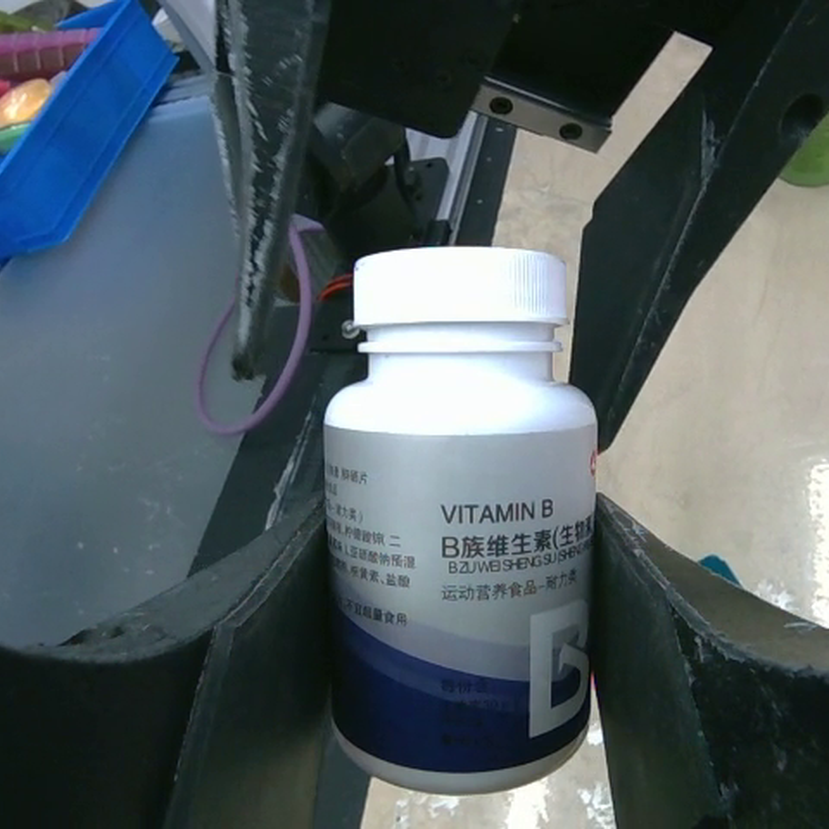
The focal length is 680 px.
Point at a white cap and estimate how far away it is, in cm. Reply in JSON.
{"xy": [418, 284], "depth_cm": 10.6}
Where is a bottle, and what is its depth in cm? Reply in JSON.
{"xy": [461, 456], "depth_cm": 10.3}
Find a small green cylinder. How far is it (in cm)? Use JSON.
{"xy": [826, 156], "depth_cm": 42.2}
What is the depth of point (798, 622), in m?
0.081
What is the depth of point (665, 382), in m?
0.398
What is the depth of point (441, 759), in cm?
10.8
